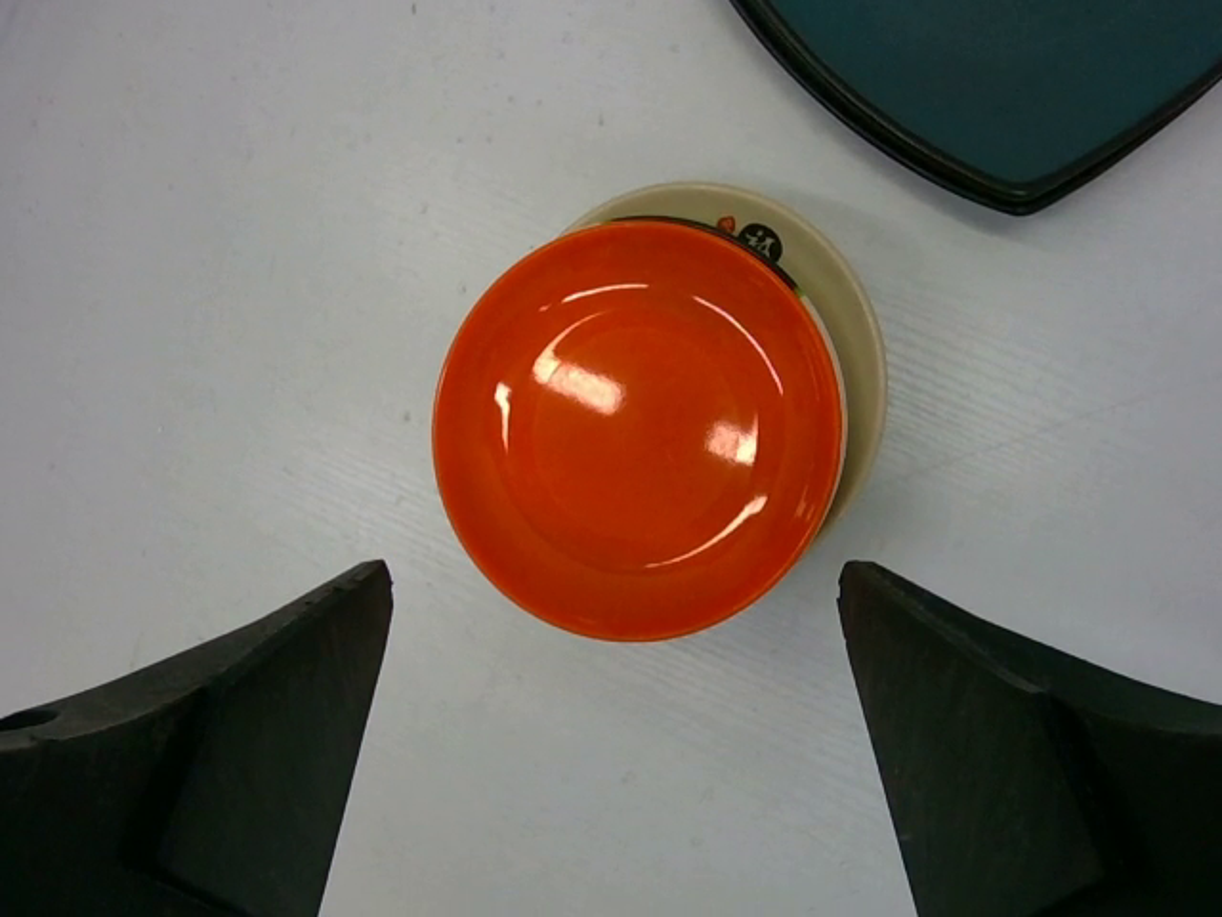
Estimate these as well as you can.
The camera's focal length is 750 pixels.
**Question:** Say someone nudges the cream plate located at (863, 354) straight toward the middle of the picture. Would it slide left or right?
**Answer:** Left.

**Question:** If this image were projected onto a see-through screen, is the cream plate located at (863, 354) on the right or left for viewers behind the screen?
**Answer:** Left.

